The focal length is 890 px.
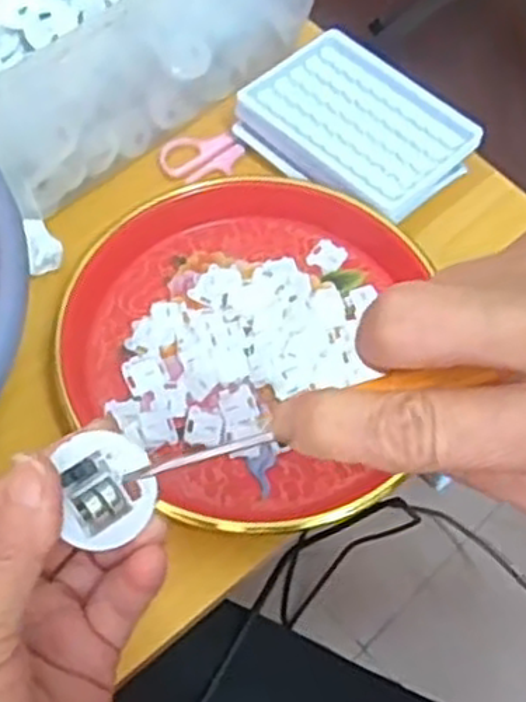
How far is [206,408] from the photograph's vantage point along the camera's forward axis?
502 mm

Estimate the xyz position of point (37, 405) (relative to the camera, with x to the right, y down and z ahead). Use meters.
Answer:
(-0.129, 0.031, 0.506)

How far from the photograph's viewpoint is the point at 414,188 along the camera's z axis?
560 millimetres

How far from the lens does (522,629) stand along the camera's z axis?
93.4 cm

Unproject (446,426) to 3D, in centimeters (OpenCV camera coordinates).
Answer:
(4.0, 1.7, 19.6)

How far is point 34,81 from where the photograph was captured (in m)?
0.531

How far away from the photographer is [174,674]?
529 mm

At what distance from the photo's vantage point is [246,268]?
1.789 ft

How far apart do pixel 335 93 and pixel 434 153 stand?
0.078 metres

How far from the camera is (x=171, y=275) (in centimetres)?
54.8

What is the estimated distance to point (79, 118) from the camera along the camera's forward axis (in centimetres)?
54.6

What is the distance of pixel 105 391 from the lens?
50.8 cm

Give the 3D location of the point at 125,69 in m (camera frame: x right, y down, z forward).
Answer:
(-0.088, -0.180, 0.571)

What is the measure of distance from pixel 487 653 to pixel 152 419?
23.59 inches
